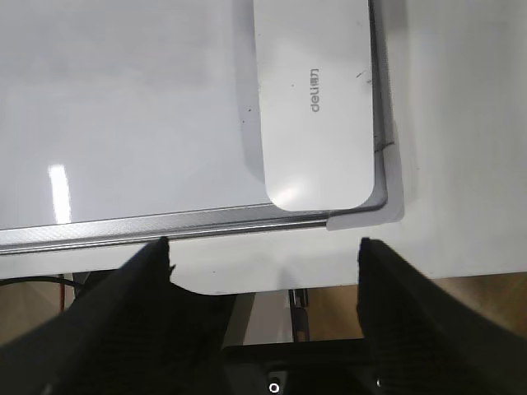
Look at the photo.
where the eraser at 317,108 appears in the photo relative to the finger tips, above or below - above
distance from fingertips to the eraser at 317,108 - 4.7in
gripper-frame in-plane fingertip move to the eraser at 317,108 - 1.3in right / 0.8in up
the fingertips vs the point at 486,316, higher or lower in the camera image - higher
